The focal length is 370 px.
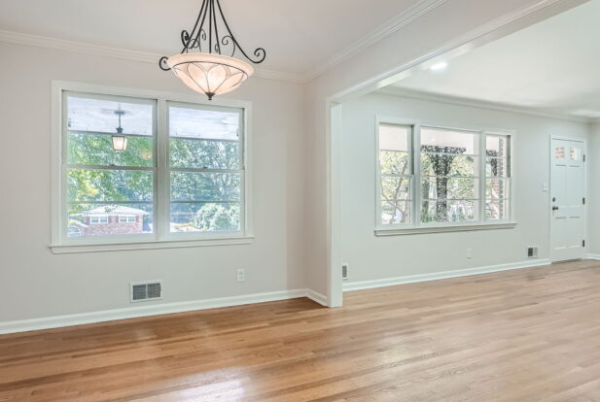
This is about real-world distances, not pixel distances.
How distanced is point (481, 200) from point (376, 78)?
3.56 m

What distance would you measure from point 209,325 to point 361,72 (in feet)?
9.30

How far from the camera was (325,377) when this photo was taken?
99.1 inches

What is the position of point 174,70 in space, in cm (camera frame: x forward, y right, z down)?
(221, -76, -79)

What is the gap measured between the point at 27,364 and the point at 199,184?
2.18 m

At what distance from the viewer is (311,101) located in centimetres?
448

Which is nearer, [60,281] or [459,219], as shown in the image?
[60,281]

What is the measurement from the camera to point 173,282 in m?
3.90

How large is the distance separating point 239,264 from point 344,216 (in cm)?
152

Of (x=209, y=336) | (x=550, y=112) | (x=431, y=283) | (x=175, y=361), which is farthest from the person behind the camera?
(x=550, y=112)

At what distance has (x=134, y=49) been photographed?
3634mm

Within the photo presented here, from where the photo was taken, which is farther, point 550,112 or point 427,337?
point 550,112

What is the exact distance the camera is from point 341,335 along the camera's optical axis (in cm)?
331

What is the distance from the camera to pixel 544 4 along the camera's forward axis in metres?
2.07

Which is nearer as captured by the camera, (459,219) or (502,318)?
(502,318)

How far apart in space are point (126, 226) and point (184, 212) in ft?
1.95

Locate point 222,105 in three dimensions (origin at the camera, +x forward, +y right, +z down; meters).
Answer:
(4.15, -0.88, -1.08)

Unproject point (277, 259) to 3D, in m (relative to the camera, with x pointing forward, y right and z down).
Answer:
(4.44, -0.27, 0.71)

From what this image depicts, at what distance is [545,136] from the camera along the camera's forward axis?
21.8 feet

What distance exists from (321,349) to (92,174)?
2.73 meters

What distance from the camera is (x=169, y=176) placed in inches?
154

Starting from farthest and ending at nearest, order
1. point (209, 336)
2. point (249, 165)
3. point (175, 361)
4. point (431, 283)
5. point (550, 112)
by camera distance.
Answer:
point (550, 112) → point (431, 283) → point (249, 165) → point (209, 336) → point (175, 361)

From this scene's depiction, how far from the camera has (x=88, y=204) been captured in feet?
11.8
